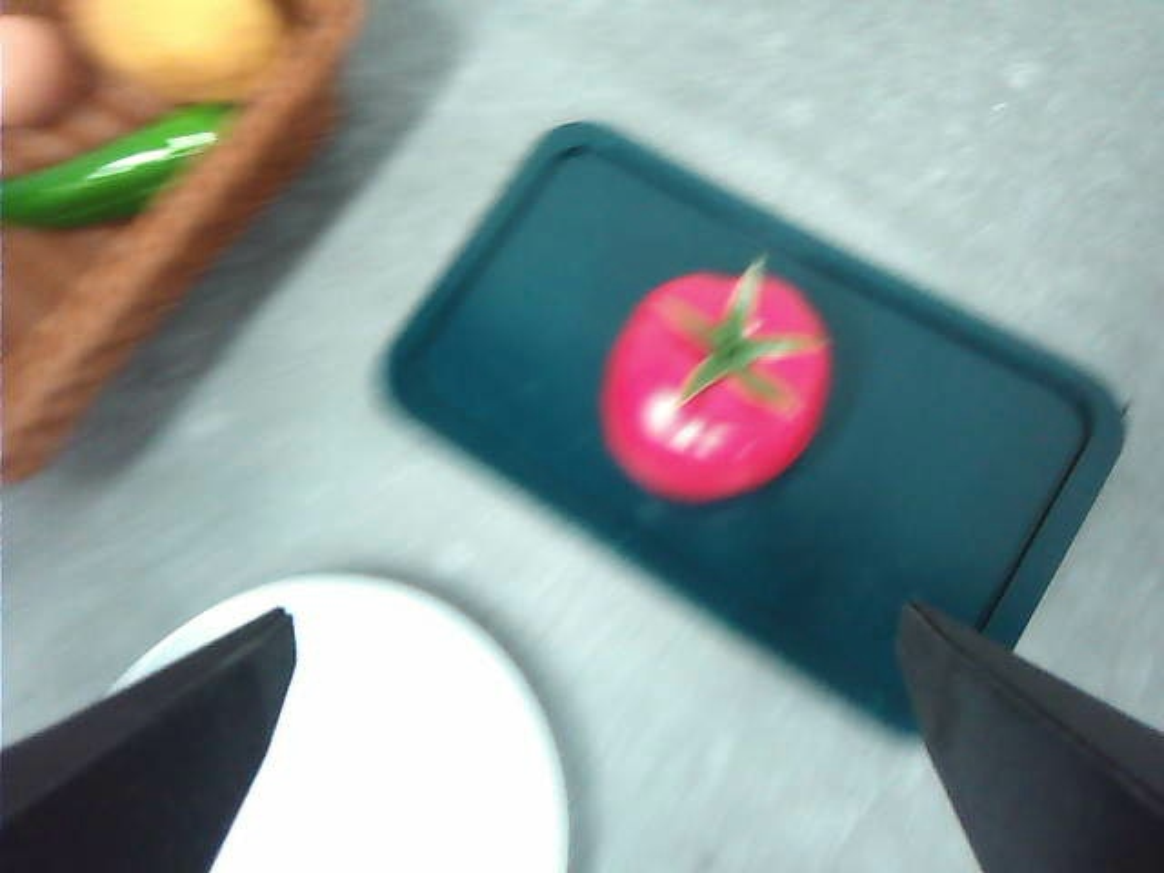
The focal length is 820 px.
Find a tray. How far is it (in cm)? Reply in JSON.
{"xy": [548, 310], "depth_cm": 35.0}
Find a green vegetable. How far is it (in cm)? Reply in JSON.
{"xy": [110, 168], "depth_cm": 34.2}
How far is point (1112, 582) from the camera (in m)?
0.305
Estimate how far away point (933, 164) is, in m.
0.354
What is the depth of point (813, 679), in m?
0.300
